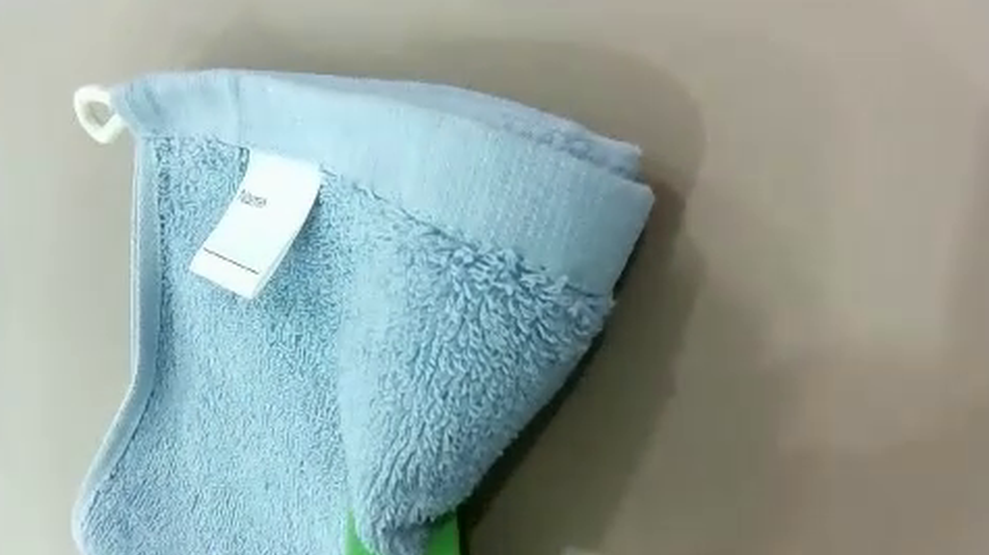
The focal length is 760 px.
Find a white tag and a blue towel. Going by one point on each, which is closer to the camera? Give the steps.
White tag: at (244, 250), depth ≈ 17.8 cm
Blue towel: at (437, 296), depth ≈ 13.6 cm
Depths: 13.6 < 17.8
Closer: blue towel
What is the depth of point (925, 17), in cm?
8.7
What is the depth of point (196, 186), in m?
0.20
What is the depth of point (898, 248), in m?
0.10
